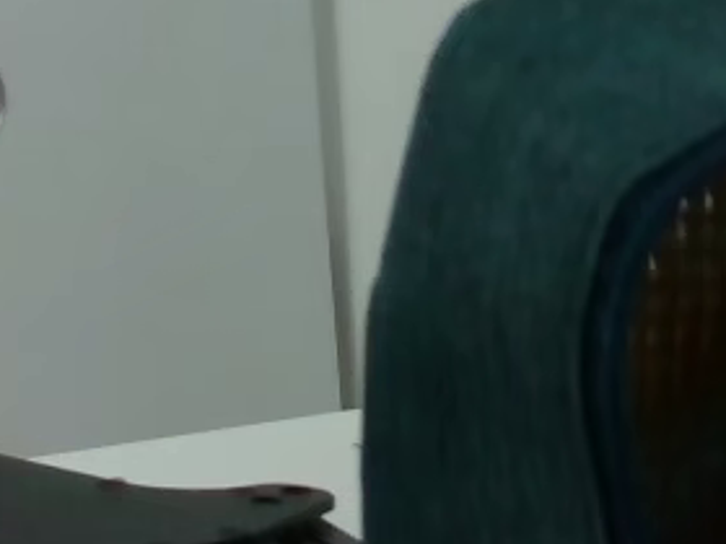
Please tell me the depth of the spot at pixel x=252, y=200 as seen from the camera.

Approx. 1.325 m.

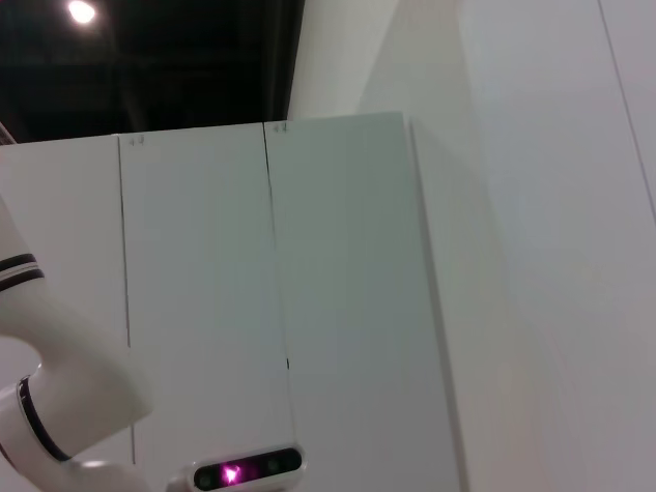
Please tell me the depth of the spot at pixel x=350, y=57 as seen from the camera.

Approx. 1.957 m.

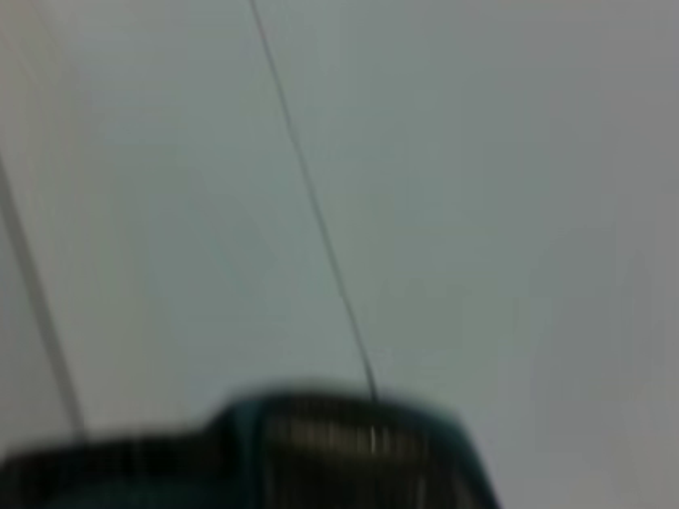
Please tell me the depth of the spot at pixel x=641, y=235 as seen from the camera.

Approx. 0.510 m.

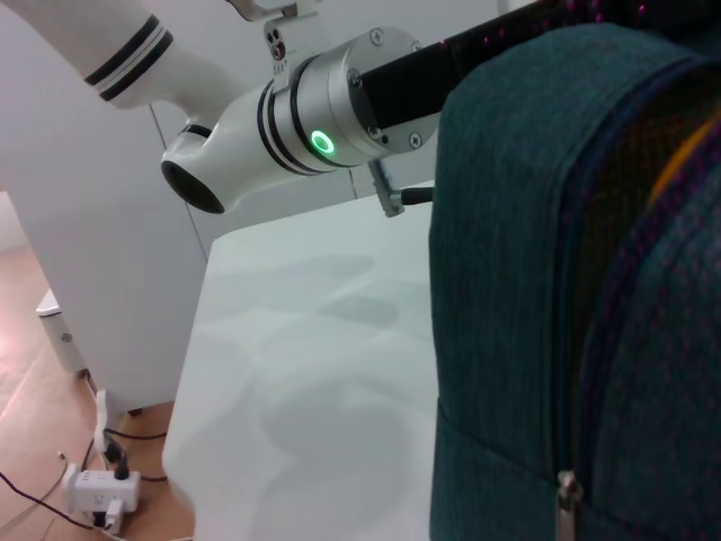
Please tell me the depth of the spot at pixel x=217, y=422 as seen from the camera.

Approx. 0.399 m.

